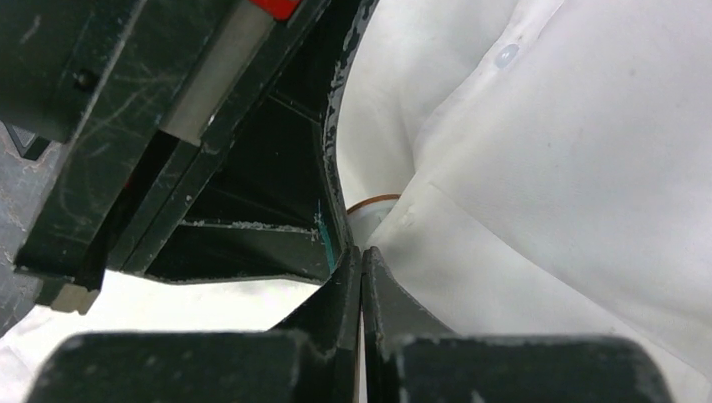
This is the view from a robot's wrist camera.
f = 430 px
Is pixel (693,301) or is pixel (365,14) the farther one from the camera?
A: pixel (693,301)
B: pixel (365,14)
A

Which is nearer in depth, pixel (109,325) or pixel (622,273)?
A: pixel (109,325)
B: pixel (622,273)
B

Find the distance between pixel (177,15) and the camera.
A: 63 mm
B: 35 mm
C: 113 mm
D: 20 mm
A

please estimate depth for pixel (38,131)
A: 179 mm
B: 82 mm
B

How far away from the viewer does pixel (303,319) sit?
A: 41 mm
B: 85 mm
B

Can you measure pixel (38,131) to pixel (693,301)?
A: 184 mm
B: 390 mm
A

